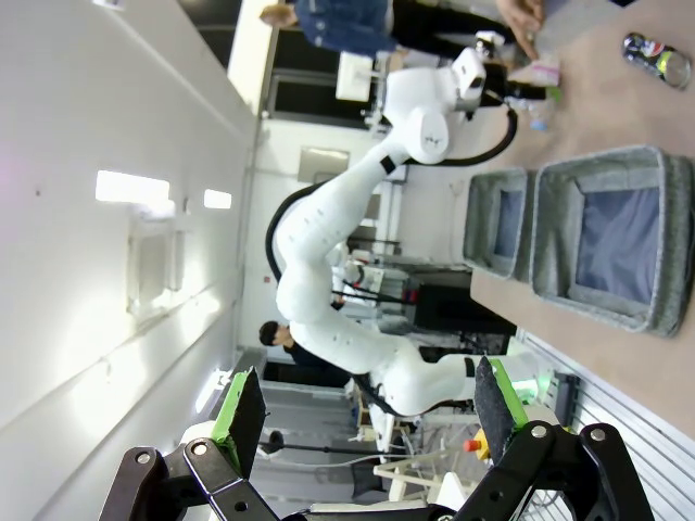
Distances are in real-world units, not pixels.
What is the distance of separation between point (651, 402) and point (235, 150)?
17.618 ft

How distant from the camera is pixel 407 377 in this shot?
847 millimetres

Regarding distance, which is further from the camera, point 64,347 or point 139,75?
point 139,75

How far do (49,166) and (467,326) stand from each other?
231.3 centimetres

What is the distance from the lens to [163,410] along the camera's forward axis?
3.129m

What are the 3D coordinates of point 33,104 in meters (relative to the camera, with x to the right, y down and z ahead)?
(-1.444, -0.765, 1.312)

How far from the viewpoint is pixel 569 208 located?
0.606m

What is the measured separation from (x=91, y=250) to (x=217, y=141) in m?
2.655

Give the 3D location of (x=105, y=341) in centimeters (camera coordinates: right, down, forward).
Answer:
(-154.3, 45.5, 222.1)

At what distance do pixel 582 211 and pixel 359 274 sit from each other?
1860 millimetres

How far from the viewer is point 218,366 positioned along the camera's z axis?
5153 millimetres

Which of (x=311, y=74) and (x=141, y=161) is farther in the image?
(x=311, y=74)

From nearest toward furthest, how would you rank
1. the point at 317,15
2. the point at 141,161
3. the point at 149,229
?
the point at 317,15
the point at 141,161
the point at 149,229

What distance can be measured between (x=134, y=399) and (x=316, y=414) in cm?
303.9

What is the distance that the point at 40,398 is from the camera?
1.510 metres

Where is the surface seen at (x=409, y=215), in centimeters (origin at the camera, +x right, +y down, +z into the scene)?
(90.9, -78.5, 562.4)

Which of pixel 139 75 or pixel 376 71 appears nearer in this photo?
pixel 139 75

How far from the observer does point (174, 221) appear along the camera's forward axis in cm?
332.0

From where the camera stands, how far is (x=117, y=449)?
225.1 centimetres

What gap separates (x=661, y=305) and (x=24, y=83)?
2.168 m

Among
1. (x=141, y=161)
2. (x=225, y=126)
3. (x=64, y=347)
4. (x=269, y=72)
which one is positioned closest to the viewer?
(x=64, y=347)

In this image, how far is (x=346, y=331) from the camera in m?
0.859

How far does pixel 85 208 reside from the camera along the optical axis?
76.04 inches
